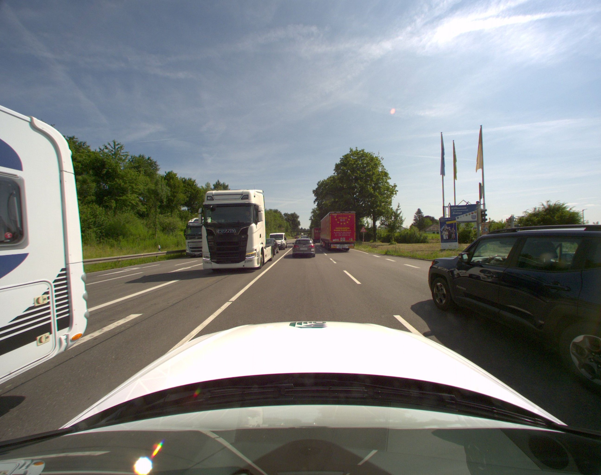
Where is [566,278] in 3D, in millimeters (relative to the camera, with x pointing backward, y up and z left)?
(-2444, -451, -2850)

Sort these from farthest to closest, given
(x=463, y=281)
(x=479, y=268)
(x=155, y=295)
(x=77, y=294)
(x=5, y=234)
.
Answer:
1. (x=155, y=295)
2. (x=463, y=281)
3. (x=479, y=268)
4. (x=77, y=294)
5. (x=5, y=234)

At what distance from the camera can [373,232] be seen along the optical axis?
157 feet

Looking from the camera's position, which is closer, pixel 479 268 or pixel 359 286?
pixel 479 268

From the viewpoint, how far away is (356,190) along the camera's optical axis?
149 feet

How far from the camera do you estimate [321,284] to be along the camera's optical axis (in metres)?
7.37

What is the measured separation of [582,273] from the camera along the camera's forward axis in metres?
2.38

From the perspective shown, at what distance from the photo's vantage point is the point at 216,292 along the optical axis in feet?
20.7

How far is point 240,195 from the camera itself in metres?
9.98

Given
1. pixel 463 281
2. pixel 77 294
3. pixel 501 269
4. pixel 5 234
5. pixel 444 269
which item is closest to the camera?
pixel 5 234

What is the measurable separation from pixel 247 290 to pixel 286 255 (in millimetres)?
12770

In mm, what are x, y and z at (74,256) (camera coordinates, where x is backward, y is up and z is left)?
(-2322, -204, 2375)

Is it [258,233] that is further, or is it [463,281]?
[258,233]

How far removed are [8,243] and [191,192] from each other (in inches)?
2246

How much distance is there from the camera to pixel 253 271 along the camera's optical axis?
33.1 feet

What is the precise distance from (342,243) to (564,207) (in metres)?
26.2

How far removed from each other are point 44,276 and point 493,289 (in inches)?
210

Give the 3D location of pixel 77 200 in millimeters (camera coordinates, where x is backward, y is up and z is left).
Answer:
(-2373, 368, 2401)

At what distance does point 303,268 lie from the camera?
10.9 m

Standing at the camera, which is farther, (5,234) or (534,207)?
(534,207)

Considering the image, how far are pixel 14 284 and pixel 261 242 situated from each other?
9.24 m

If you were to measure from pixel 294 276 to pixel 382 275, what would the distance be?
11.3ft

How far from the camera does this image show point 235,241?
31.6 feet
